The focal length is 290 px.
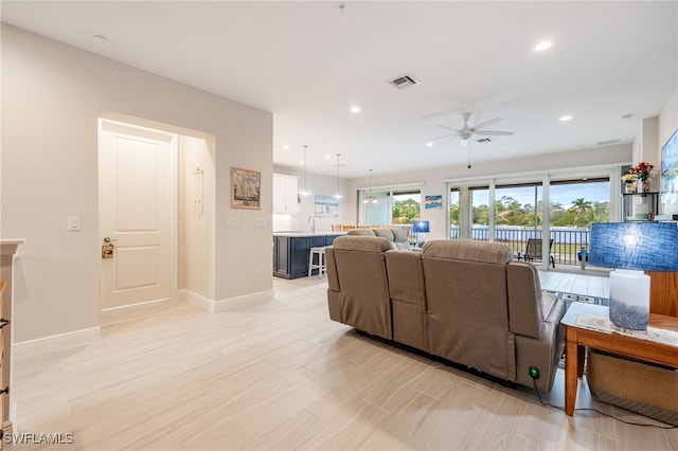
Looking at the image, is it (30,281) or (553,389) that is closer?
(553,389)

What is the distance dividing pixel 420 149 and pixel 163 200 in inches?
199

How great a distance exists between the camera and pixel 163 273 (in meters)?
4.11

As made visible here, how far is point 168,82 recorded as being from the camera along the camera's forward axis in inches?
127

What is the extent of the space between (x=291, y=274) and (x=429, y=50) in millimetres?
4461

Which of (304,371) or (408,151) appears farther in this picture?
(408,151)

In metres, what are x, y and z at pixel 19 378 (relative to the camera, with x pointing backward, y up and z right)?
(-2.12, -1.12, -2.34)

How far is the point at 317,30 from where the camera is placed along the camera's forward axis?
239 cm

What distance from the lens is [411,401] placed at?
74.8 inches

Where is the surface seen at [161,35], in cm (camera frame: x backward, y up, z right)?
(-248, 163, -152)

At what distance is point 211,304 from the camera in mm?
3699

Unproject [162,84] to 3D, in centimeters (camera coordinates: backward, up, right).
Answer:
(-318, 155, -193)

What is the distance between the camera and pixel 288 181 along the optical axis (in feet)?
27.5

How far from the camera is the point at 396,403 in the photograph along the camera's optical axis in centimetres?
188

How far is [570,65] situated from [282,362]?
3948 millimetres

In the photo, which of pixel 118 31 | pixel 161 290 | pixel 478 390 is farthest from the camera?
pixel 161 290

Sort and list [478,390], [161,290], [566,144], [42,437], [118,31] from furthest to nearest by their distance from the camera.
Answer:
[566,144] > [161,290] > [118,31] > [478,390] > [42,437]

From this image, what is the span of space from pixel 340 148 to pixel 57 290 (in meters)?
5.10

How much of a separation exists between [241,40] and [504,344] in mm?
3196

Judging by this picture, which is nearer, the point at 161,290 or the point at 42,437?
the point at 42,437

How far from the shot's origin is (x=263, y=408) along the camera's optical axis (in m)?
1.83

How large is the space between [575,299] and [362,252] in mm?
3502

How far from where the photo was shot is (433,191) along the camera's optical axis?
8.57m
